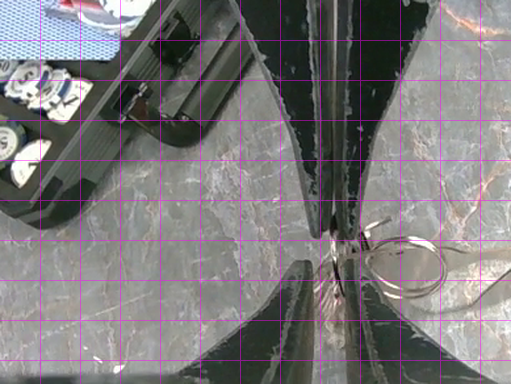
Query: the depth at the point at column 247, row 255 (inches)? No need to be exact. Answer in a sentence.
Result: In camera coordinates, the point at column 247, row 255 has a depth of 16 inches.
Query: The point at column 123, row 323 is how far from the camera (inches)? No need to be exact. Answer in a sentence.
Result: The depth at the point at column 123, row 323 is 16 inches.
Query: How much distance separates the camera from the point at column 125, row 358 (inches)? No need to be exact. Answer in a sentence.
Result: In camera coordinates, the point at column 125, row 358 has a depth of 16 inches.
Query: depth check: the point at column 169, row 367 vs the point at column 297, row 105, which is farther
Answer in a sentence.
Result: Of the point at column 169, row 367 and the point at column 297, row 105, the more distant from the viewpoint is the point at column 169, row 367.
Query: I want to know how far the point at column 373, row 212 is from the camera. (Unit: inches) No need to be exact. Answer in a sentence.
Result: The z-distance from the camera to the point at column 373, row 212 is 15 inches.
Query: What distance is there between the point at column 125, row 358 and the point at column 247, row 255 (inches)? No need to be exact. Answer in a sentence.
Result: The segment joining the point at column 125, row 358 and the point at column 247, row 255 has a length of 4 inches.
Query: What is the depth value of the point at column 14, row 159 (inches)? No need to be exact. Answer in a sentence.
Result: From the lens, the point at column 14, row 159 is about 17 inches away.
